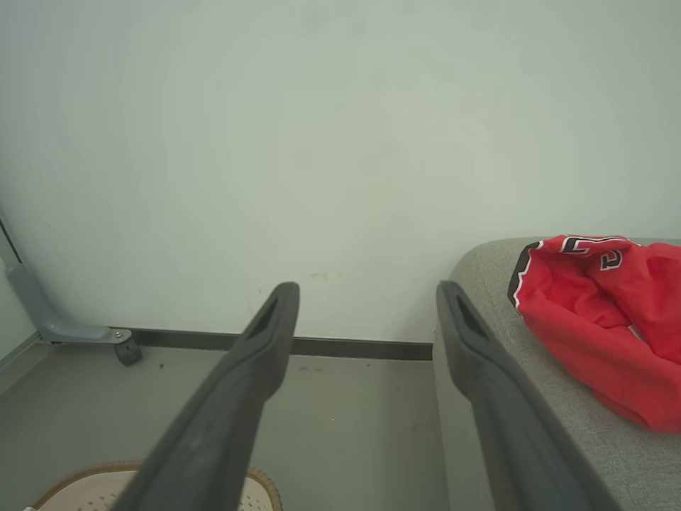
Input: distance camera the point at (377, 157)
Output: 562 millimetres from the camera.
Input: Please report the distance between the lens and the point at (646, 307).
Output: Approximately 226 millimetres.
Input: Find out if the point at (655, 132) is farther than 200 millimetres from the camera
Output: yes
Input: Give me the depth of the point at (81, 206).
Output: That's 708 millimetres.
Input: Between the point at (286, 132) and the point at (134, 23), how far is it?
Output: Somewhere around 260 millimetres.
